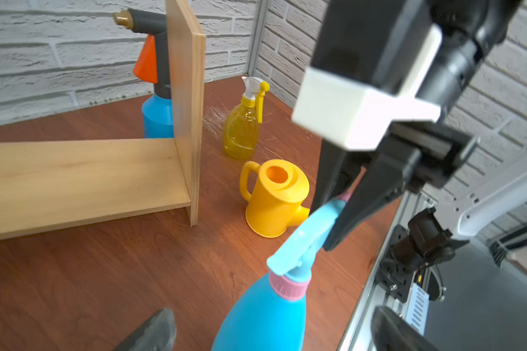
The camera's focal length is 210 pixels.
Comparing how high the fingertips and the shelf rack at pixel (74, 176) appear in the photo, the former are lower.
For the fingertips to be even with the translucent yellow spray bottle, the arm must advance 17.1 inches.
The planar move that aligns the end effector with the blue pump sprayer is 8.6 inches to the left and 1.6 inches up.
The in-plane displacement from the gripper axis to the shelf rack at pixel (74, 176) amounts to 11.3 inches to the left and 1.1 inches down.
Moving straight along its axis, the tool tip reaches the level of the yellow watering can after 9.8 inches.
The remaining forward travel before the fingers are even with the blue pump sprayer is 14.1 inches.
